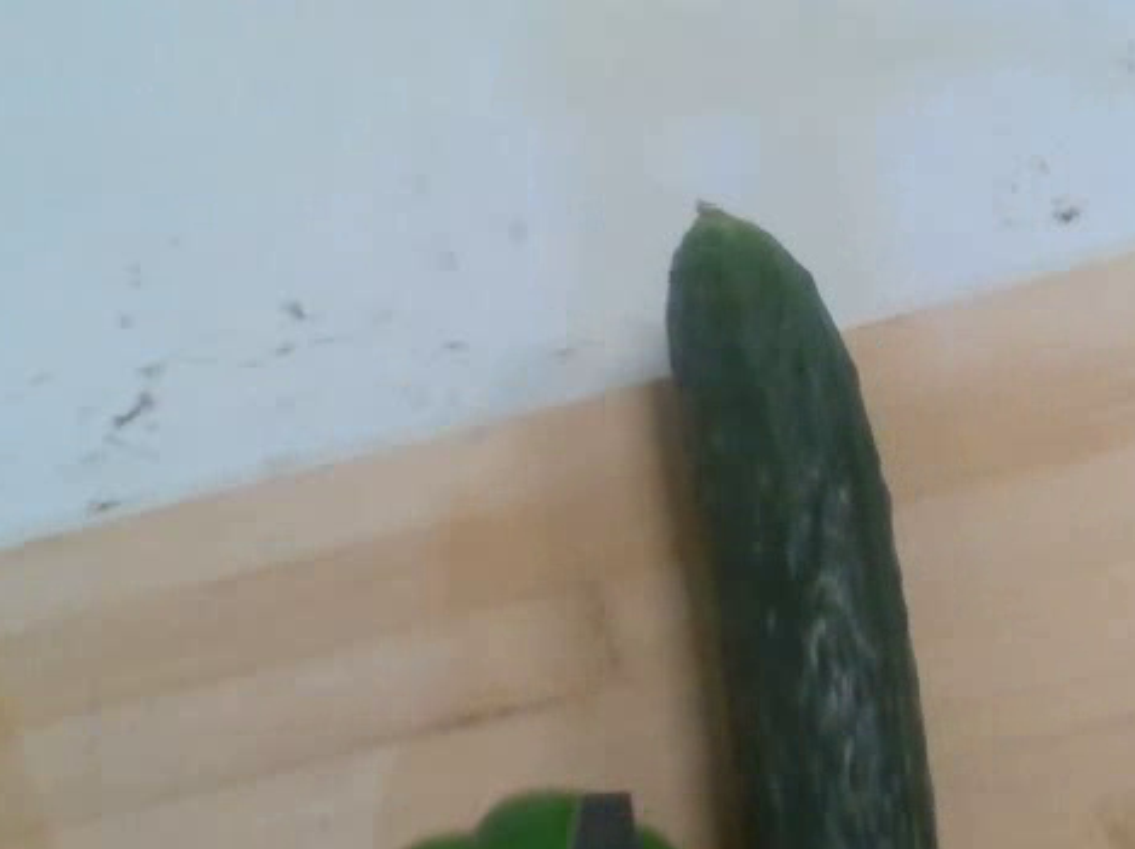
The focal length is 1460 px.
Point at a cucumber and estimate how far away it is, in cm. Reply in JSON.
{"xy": [824, 712], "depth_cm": 27.0}
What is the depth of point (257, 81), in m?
0.41
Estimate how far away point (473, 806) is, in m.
0.31
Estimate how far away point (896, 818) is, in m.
0.27
